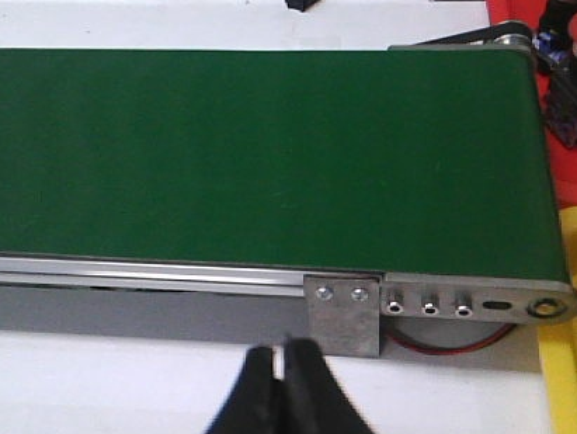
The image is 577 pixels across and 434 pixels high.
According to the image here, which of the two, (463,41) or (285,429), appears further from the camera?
(463,41)

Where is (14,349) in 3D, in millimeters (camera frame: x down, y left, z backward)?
(71, 147, -371)

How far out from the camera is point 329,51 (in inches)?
15.37

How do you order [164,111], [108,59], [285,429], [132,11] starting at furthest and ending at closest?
1. [132,11]
2. [108,59]
3. [164,111]
4. [285,429]

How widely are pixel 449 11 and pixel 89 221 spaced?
0.33m

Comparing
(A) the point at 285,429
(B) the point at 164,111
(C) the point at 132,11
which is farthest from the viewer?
(C) the point at 132,11

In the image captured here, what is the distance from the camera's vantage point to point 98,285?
323 mm

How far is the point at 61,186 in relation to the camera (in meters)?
0.34

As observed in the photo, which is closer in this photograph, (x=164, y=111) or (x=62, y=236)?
(x=62, y=236)

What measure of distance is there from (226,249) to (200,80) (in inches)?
4.66

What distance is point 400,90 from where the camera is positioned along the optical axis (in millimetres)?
366

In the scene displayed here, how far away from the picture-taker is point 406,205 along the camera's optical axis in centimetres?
31.8

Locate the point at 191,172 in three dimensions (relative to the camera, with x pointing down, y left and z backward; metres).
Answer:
(-0.022, 0.048, -0.342)

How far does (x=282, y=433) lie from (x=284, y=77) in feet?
1.02

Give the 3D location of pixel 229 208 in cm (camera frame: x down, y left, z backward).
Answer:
(-0.4, 2.8, -32.5)

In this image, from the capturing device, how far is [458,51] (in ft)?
1.25

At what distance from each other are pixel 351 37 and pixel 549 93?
6.03 inches

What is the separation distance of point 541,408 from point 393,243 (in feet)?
0.35

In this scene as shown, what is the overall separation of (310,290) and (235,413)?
0.22 metres

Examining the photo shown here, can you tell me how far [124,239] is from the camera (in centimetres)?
31.8

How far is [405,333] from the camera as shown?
1.165 ft

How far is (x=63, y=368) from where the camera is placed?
36.1 cm

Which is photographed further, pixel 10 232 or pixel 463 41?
pixel 463 41
